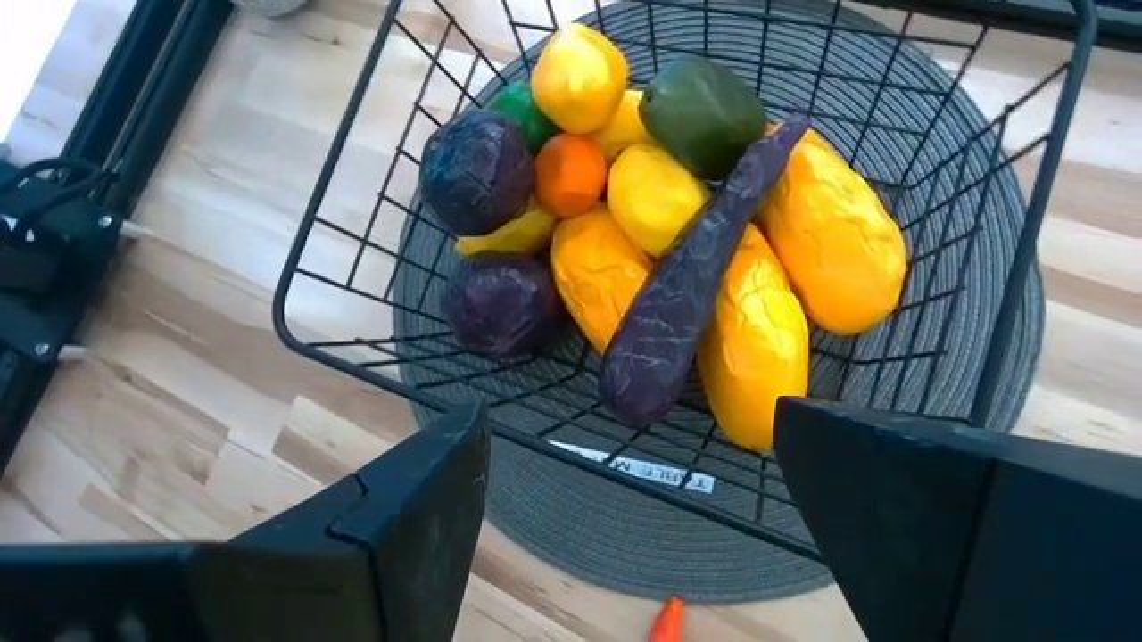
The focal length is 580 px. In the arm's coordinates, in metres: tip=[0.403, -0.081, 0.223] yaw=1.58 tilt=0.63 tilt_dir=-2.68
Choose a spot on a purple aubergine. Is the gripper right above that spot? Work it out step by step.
Purple aubergine: pixel (687, 288)
Spot straight below the gripper: (717, 432)
Gap right in the picture ≈ -0.006 m
Gap up in the picture ≈ 0.062 m
Picture right, in the arm's axes = (cos(yaw), sin(yaw)) = (cos(1.58), sin(1.58)) = (-0.009, 1.000)
Picture up, in the arm's axes = (-sin(yaw), cos(yaw)) = (-1.000, -0.009)
Move = gap right × picture right + gap up × picture up = -0.006 × (-0.009, 1.000) + 0.062 × (-1.000, -0.009) = (-0.062, -0.007) m
New position = tip + move = (0.403, -0.081) + (-0.062, -0.007) = (0.341, -0.088) m
Distance to move = √((-0.062)² + (-0.007)²) = 0.062 m
Lined up (within 0.02 m)? 0.062 ≥ 0.02, so no
